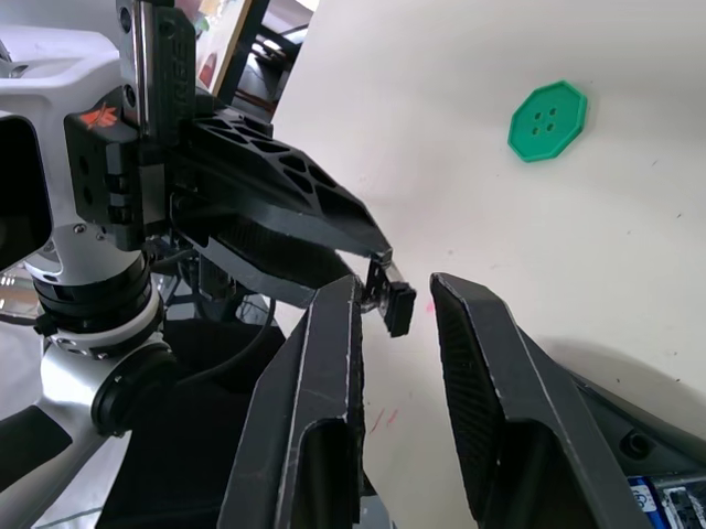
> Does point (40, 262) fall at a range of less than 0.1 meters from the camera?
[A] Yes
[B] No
[B]
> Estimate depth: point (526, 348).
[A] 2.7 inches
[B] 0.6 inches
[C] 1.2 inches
[A]
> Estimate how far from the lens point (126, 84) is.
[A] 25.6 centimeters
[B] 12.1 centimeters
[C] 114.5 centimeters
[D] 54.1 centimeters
[B]
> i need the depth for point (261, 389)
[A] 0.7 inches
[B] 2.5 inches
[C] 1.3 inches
[B]
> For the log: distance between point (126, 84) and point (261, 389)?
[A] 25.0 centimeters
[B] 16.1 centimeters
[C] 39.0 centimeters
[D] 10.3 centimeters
[D]
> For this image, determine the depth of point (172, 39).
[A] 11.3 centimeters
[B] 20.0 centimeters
[A]
